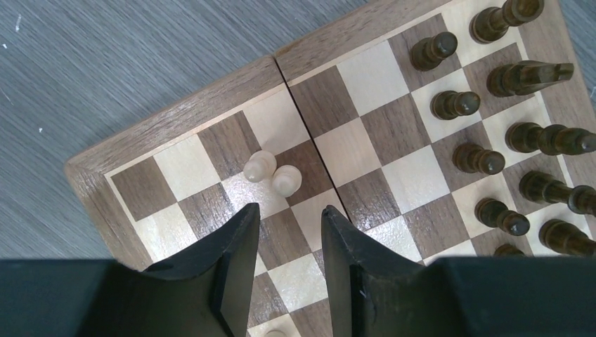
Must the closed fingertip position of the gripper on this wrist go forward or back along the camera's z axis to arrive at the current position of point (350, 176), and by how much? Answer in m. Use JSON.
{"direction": "forward", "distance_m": 0.023}

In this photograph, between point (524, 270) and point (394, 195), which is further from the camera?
point (394, 195)

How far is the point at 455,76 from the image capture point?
6.36 inches

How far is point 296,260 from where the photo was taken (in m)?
0.182

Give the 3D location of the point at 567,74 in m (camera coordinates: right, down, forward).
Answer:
(0.112, -0.040, 0.124)

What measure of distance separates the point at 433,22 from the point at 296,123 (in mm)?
89

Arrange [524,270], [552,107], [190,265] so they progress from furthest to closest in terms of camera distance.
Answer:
[552,107], [190,265], [524,270]

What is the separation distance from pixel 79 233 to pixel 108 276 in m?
0.225

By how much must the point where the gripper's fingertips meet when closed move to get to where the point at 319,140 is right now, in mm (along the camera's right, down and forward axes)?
(17, -36, 21)

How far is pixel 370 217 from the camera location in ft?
0.576

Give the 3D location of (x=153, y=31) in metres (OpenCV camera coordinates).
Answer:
(-0.088, -0.088, 0.189)

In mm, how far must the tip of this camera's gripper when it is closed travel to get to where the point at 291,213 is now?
29

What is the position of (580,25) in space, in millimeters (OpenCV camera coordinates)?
(168, -86, 178)

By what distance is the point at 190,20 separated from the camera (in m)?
0.187

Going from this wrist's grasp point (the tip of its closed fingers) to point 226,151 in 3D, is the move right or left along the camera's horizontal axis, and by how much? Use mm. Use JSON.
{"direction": "left", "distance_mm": 36}

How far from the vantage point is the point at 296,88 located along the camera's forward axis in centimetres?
16.6

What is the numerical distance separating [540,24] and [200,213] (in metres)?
0.211

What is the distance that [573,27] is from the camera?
0.178 m

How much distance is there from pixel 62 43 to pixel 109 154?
3.32 inches

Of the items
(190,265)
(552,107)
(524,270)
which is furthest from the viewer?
(552,107)

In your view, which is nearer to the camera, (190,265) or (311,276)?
(190,265)

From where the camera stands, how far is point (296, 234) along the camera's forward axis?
180 millimetres

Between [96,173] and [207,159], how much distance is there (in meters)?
0.069

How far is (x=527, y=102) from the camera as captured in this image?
162 millimetres

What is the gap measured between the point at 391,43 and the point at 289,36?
62 mm

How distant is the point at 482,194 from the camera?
171 millimetres

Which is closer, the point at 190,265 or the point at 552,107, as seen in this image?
the point at 190,265
